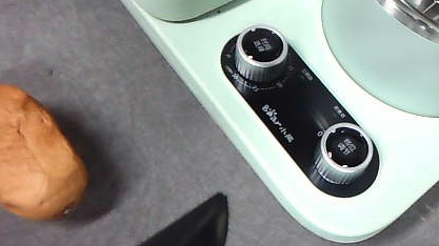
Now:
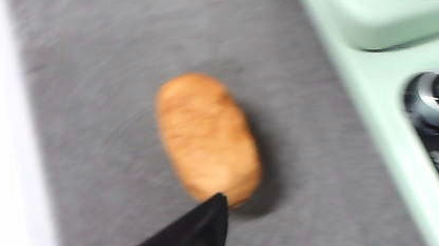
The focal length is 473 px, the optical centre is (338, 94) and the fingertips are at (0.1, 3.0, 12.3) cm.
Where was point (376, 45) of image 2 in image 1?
[186, 15]
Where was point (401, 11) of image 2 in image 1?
out of view
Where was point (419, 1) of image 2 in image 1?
out of view
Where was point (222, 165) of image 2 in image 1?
[36, 173]
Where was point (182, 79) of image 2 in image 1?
out of view
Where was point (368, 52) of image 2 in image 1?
[181, 23]
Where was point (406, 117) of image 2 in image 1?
[230, 79]
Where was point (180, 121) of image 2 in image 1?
out of view
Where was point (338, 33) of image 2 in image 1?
[144, 9]
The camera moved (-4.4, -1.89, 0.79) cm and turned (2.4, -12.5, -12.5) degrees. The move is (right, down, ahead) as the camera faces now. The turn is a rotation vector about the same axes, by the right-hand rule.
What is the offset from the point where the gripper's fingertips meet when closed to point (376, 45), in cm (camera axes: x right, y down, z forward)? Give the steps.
In image 1: (186, 15)
Lens distortion: small
With the camera's turn undone = (186, 15) rotated by (-2.4, 12.5, 12.5) degrees = (311, 19)
Shift in x = 311 − 376 = -65 px
Pixels from centre = 311 − 338 = -27 px
Depth = (focal length × move right − pixels from centre × move ahead) / shift = (473 × (-4.4) − (-27) × 0.79) / (-65) = (-2081.2 − (-21.33)) / (-65) = -2059.87 / (-65) = 31.7 cm
Right of the camera = (x − centre x) × depth / focal length = (376 − 338) × 31.7 / 473 = 2.5 cm
Down from the camera = (y − centre y) × depth / focal length = (45 − 94) × 31.7 / 473 = -3.3 cm
From the fingertips = (right, down, depth) − fingertips = (2.5, -3.3, 31.7) − (0.1, 3.0, 12.3) = (2.4, -6.3, 19.4) cm
Would closing now pinch that exact spot? no
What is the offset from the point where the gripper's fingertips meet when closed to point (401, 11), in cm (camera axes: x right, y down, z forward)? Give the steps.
In image 1: out of view, so can't triangulate
Estimated depth ≈ 30.9 cm
Right of the camera = (x − centre x) × depth / focal length = (401 − 338) × 30.9 / 473 = 4.1 cm
Down from the camera = (y − centre y) × depth / focal length = (11 − 94) × 30.9 / 473 = -5.4 cm
From the fingertips = (right, down, depth) − fingertips = (4.1, -5.4, 30.9) − (0.1, 3.0, 12.3) = (4.0, -8.4, 18.6) cm
Would closing now pinch that exact spot? no
